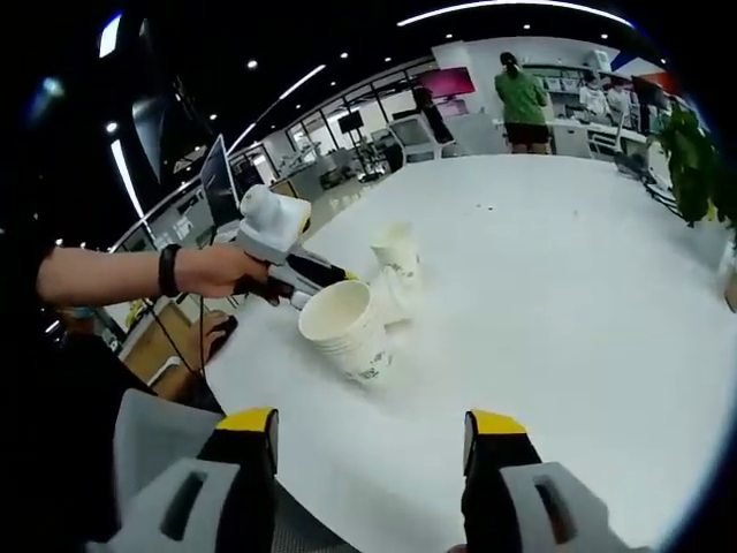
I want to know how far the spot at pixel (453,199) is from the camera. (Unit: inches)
About 22.4 in.
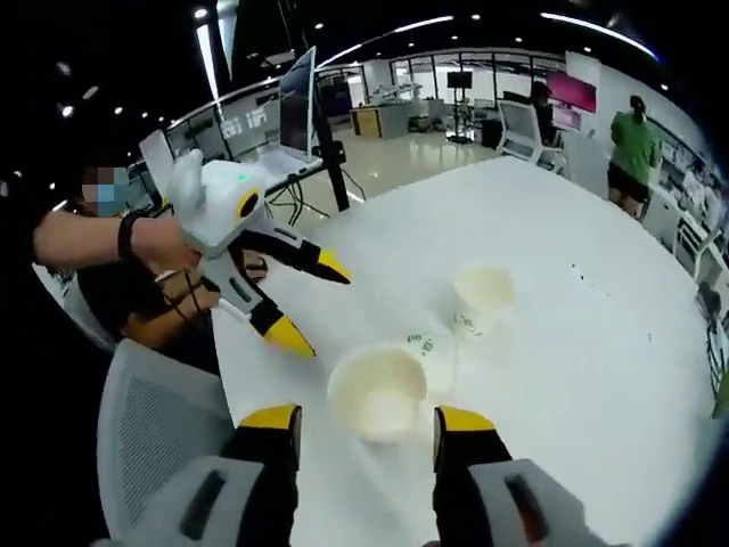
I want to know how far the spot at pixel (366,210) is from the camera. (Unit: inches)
About 22.0 in.
